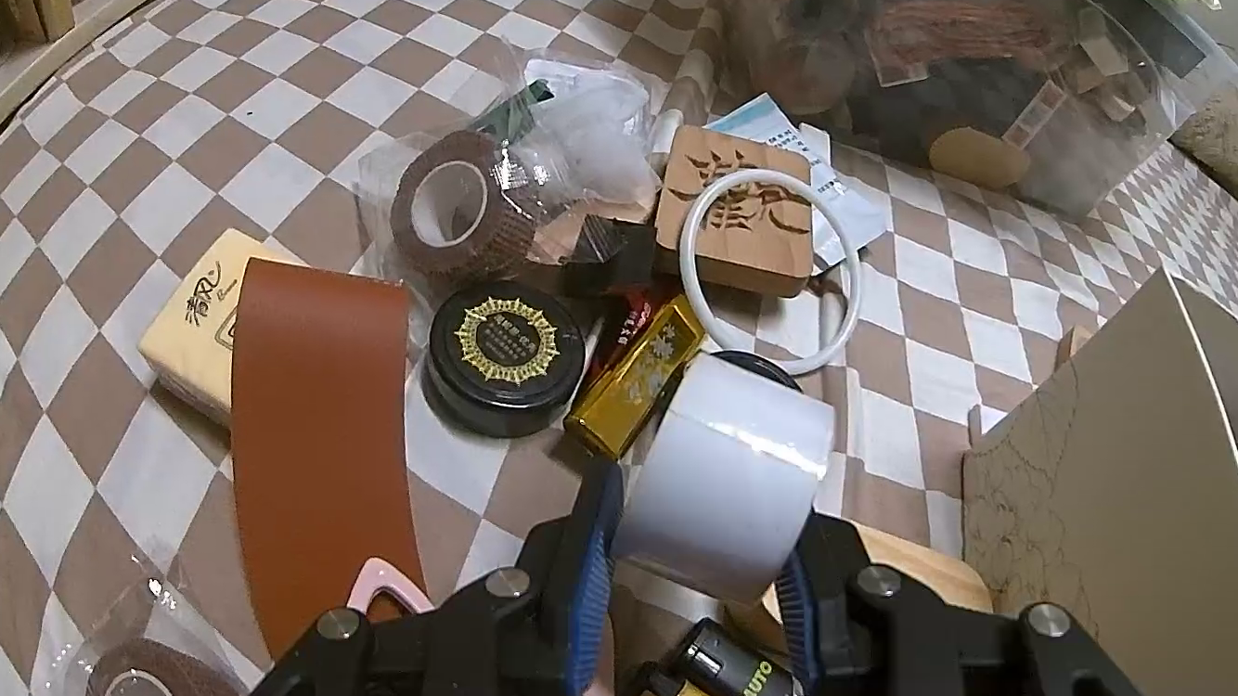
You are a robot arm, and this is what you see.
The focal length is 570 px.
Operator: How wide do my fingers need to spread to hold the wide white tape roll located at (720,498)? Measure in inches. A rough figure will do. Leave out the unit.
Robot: 1
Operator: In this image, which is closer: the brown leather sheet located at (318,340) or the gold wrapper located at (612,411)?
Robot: brown leather sheet
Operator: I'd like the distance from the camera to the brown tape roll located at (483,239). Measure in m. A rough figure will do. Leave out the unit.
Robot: 0.17
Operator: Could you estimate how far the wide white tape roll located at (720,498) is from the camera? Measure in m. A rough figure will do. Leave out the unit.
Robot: 0.09
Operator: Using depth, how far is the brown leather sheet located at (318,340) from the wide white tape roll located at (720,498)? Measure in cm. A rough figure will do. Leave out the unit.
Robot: 10
